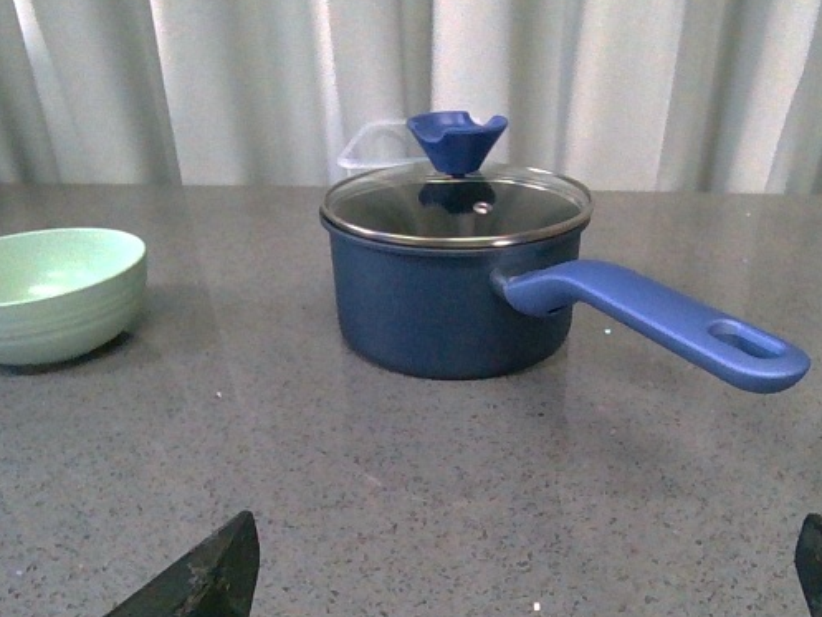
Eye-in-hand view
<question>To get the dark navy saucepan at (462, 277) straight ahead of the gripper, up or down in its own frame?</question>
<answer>Move down.</answer>
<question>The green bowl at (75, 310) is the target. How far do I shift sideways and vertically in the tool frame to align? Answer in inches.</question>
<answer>The gripper should go 9.2 inches left and 3.3 inches down.</answer>
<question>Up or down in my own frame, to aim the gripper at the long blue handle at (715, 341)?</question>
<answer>You'd move down.</answer>
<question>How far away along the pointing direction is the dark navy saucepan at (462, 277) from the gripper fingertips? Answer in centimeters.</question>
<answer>Approx. 26.2 centimeters.</answer>
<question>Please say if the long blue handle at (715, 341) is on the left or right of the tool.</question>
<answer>Looks like right.</answer>
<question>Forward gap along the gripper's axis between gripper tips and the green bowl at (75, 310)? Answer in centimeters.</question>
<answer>Roughly 27.5 centimeters.</answer>
